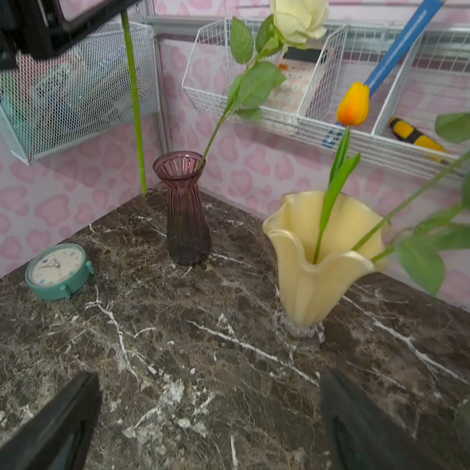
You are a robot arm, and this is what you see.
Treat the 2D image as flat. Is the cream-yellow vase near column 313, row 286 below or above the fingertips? In the 2D image, the cream-yellow vase near column 313, row 286 is above the fingertips.
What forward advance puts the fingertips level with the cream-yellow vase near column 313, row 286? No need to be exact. Measured along the approach axis, the fingertips are short of the cream-yellow vase near column 313, row 286 by 21 centimetres.
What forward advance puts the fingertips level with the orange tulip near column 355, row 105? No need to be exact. Measured along the approach axis, the fingertips are short of the orange tulip near column 355, row 105 by 28 centimetres.
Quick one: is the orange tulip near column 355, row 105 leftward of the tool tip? no
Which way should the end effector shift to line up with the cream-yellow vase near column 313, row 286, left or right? The cream-yellow vase near column 313, row 286 is positioned to the gripper's right.
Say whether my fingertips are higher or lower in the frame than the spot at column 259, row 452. In the frame, the fingertips appear higher than the spot at column 259, row 452.
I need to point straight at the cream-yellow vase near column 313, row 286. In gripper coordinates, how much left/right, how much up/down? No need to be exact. In the gripper's own frame, pointing the fingers straight at the cream-yellow vase near column 313, row 286 calls for a shift of 14 centimetres right and 11 centimetres down.
